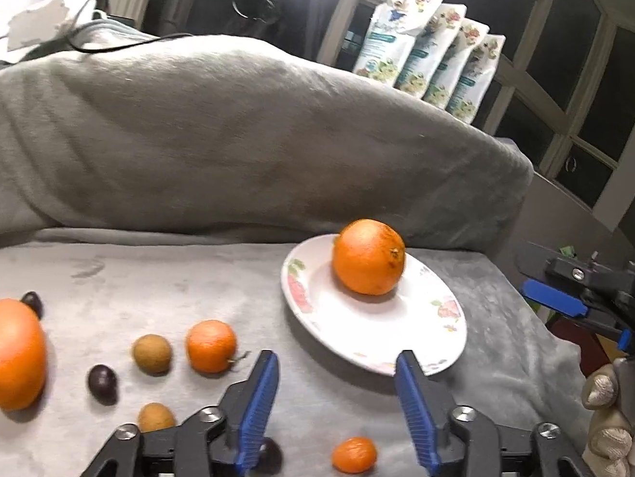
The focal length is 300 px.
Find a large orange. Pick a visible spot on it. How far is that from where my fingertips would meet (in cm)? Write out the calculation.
Where the fingertips would meet: at (337, 358), depth ≈ 13.1 cm
Large orange: at (369, 255), depth ≈ 26.2 cm
Ahead = object depth - fingertip depth = 26.2 - 13.1 = 13.1 cm
Right of the fingertips ≈ 2.8 cm
Down from the fingertips ≈ -5.7 cm
Straight-line distance = √(ahead² + right² + down²) = √(13.1² + 2.8² + (-5.7)²) = 14.6 cm
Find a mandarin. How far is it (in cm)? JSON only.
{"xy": [210, 346], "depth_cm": 17.4}
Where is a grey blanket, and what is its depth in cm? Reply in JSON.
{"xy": [150, 278], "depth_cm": 22.7}
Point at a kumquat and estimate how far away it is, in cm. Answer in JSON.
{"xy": [354, 455], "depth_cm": 16.0}
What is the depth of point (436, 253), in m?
0.425
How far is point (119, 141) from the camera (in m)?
0.180
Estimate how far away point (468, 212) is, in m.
0.408
